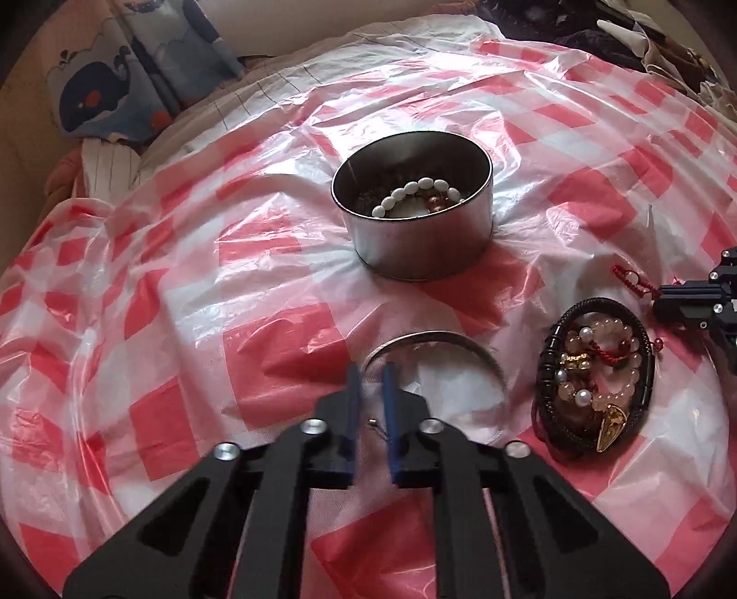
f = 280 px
Q1. Which one is more distant from the lens: pixel (453, 144) or the tin at (415, 239)?
(A) pixel (453, 144)
(B) the tin at (415, 239)
A1. (A)

Q2. Which one is more distant from the lens: pixel (436, 257) or pixel (423, 540)?
(A) pixel (423, 540)
(B) pixel (436, 257)
A2. (B)

Q3. Which one is more distant from the lens: pixel (510, 125) or pixel (418, 313)?
(A) pixel (510, 125)
(B) pixel (418, 313)
A3. (A)

Q4. Which one is more distant from the lens: pixel (551, 337) or pixel (376, 141)?
(A) pixel (551, 337)
(B) pixel (376, 141)
A4. (B)

